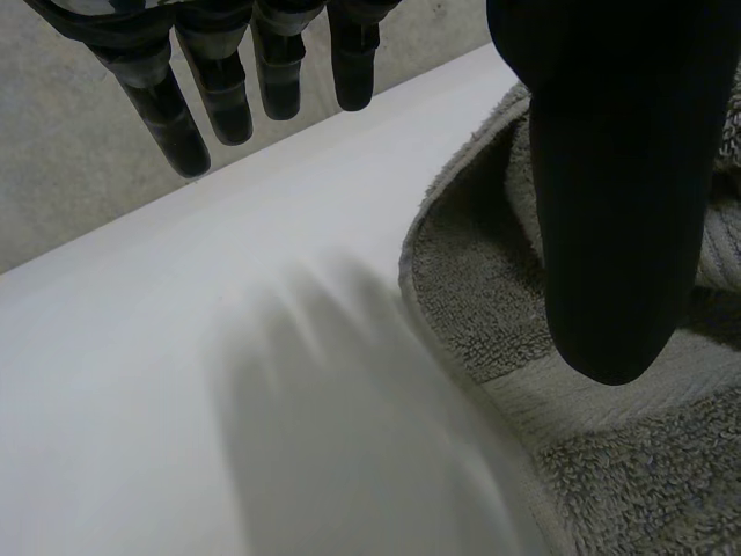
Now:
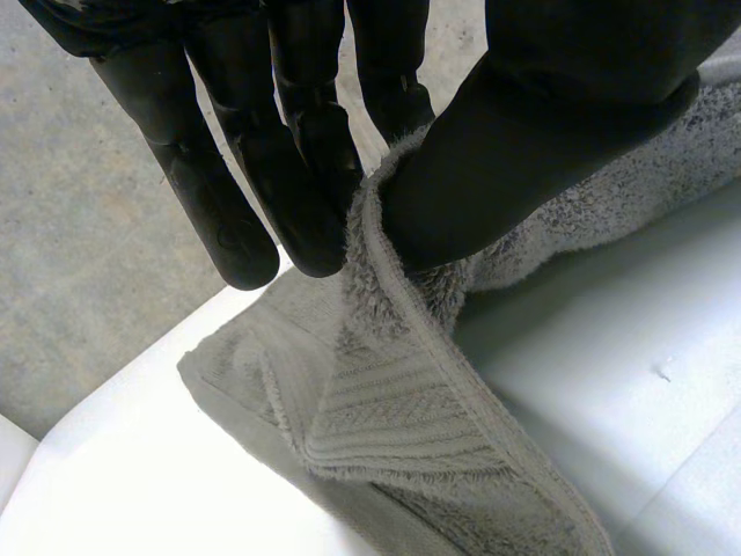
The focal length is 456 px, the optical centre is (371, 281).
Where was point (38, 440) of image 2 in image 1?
out of view
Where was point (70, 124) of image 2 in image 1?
out of view
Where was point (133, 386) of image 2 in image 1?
[38, 278]
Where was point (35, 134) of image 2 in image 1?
out of view
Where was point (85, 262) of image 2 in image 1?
[4, 143]
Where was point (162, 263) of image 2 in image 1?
[90, 163]
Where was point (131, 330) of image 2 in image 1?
[46, 224]
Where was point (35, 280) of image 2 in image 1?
out of view
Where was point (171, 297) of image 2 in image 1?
[95, 199]
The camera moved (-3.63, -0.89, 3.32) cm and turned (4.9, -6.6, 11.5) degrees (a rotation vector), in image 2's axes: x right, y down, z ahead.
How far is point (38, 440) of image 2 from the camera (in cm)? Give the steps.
In image 1: out of view, so can't triangulate
Depth: about 53.5 cm
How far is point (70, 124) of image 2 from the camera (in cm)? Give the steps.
In image 1: out of view, so can't triangulate
Depth: about 50.1 cm
